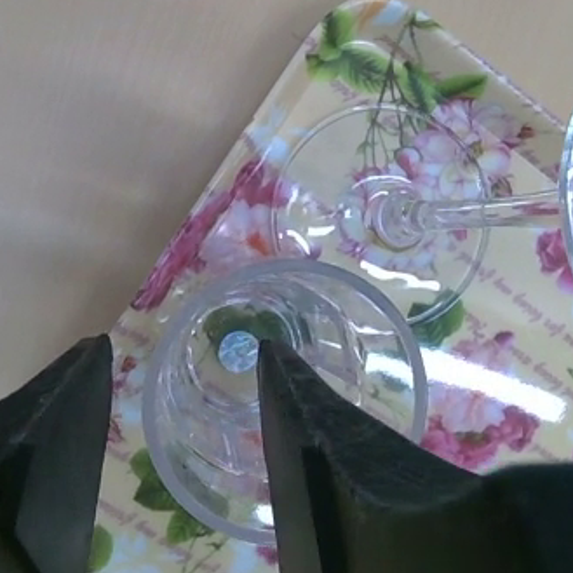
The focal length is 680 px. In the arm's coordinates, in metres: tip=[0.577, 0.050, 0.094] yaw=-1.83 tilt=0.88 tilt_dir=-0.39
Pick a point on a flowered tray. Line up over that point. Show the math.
Flowered tray: at (532, 384)
Going straight down, the gripper lands at: (159, 323)
Gap right in the image ~ 0.129 m
Gap up in the image ~ -0.024 m
Image right, in the arm's axes = (cos(yaw), sin(yaw)) = (cos(-1.83), sin(-1.83)) = (-0.256, -0.967)
Image up, in the arm's axes = (-sin(yaw), cos(yaw)) = (0.967, -0.256)
Move = gap right * image right + gap up * image up = 0.129 * (-0.256, -0.967) + (-0.024) * (0.967, -0.256) = (-0.056, -0.119) m
Goal = tip + move = (0.577, 0.050) + (-0.056, -0.119) = (0.521, -0.069) m
Length of the move = sqrt((-0.056)**2 + (-0.119)**2) = 0.132 m
Lined up before moving (within 0.02 m)? 0.132 >= 0.02, so no
